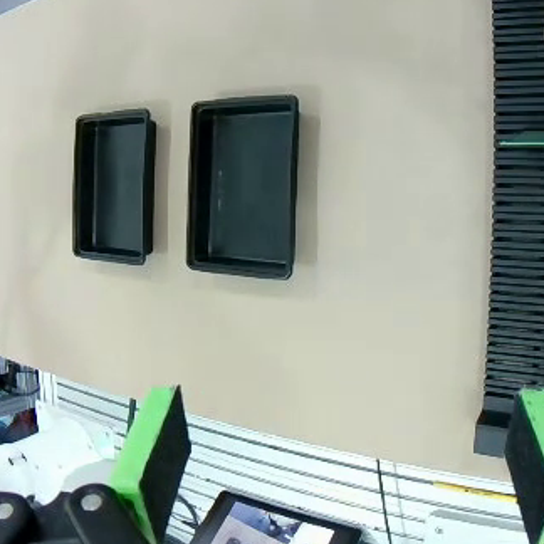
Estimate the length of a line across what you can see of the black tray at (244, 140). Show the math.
Physical span ≈ 18.9 cm
Edges: (240, 273), (245, 97)
Apparent span = √((245 − 240)² + (273 − 97)²) = 176 px
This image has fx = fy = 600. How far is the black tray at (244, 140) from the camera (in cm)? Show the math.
Distance = focal length × physical span / apparent span = 600 × 18.9 / 176 = 64.4 cm
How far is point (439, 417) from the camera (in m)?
0.57
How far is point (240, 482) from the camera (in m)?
0.87
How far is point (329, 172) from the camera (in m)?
0.62
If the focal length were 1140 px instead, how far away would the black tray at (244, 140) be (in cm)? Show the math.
Distance = focal length × physical span / apparent span = 1140 × 18.9 / 176 = 122.4 cm
